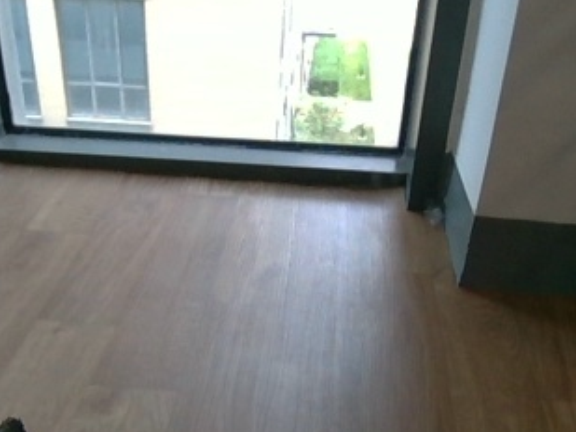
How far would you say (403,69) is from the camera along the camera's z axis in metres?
1.489

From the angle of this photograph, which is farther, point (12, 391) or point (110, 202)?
point (110, 202)

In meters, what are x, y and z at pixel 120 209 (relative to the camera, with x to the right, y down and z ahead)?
(-0.287, -0.010, 1.269)

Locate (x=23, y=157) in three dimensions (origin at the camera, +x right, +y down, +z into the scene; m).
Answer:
(-0.518, -0.113, 1.453)

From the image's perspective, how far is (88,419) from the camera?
78.8cm

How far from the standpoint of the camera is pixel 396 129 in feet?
5.040

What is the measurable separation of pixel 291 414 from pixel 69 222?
59.1 centimetres

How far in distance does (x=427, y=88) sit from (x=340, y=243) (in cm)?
28.5

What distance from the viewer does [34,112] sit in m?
1.606

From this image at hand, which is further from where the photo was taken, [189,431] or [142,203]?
[142,203]

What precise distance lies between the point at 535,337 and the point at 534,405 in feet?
0.438

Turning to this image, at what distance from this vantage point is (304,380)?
2.811ft

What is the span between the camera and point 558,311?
39.32 inches

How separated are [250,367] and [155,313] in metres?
0.174

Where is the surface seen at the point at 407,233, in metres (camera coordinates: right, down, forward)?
(0.190, 0.031, 1.205)

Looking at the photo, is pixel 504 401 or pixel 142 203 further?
pixel 142 203

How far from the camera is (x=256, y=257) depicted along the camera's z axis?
1.119 meters

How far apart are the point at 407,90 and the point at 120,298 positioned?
0.755 metres

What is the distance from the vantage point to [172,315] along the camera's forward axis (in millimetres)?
979

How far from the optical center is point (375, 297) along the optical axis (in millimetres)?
1024

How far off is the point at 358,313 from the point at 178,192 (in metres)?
0.487
